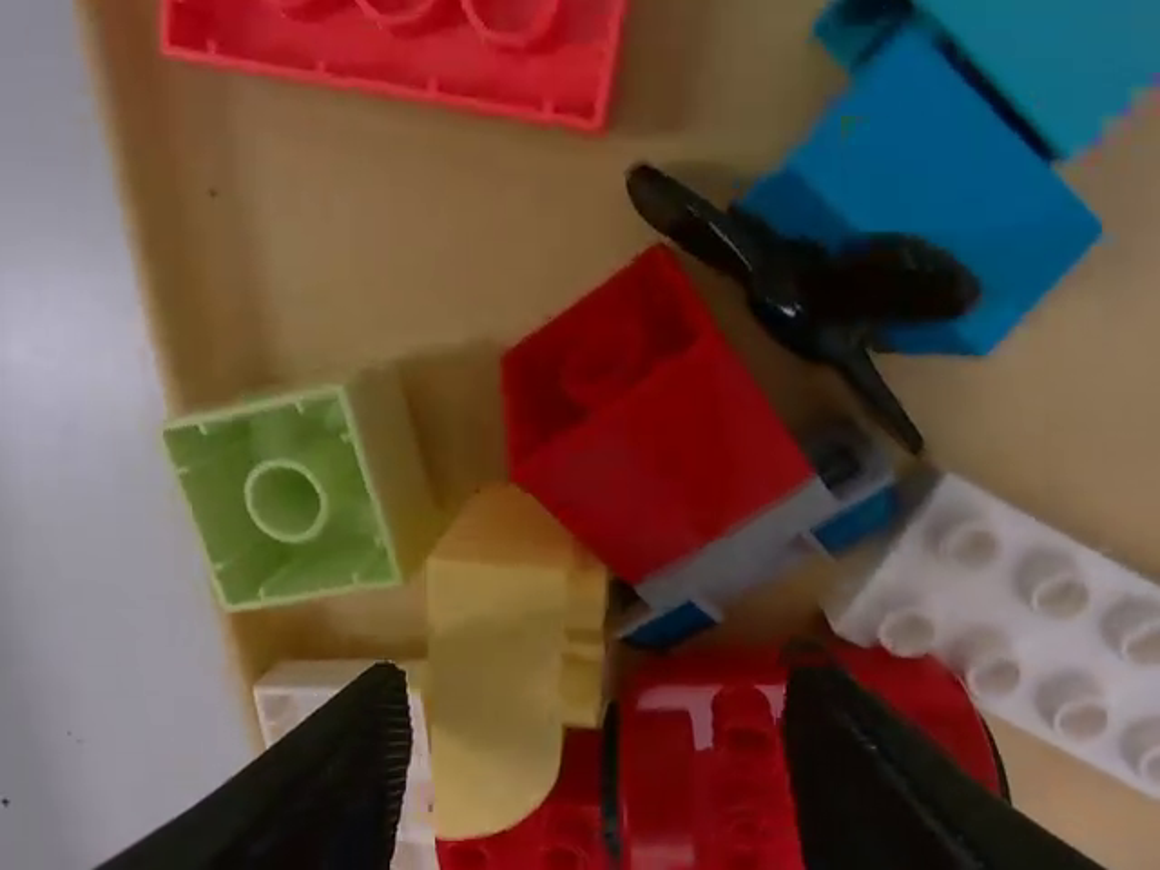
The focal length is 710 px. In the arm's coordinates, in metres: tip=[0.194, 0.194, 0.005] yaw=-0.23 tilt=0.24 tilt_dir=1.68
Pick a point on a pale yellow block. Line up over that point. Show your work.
Pale yellow block: pixel (499, 669)
Spot straight below the gripper: (604, 657)
Offset right in the picture ≈ -0.016 m
Offset up in the picture ≈ -0.002 m
Picture right, in the arm's axes = (cos(yaw), sin(yaw)) = (cos(-0.23), sin(-0.23)) = (0.974, -0.228)
Picture up, in the arm's axes = (-sin(yaw), cos(yaw)) = (0.228, 0.974)
Move = offset right × picture right + offset up × picture up = -0.016 × (0.974, -0.228) + (-0.002) × (0.228, 0.974) = (-0.016, 0.002) m
New position = tip + move = (0.194, 0.194) + (-0.016, 0.002) = (0.178, 0.196) m
Distance to move = √((-0.016)² + 0.002²) = 0.016 m
Lined up already (within 0.02 m)? 0.016 < 0.02, so yes
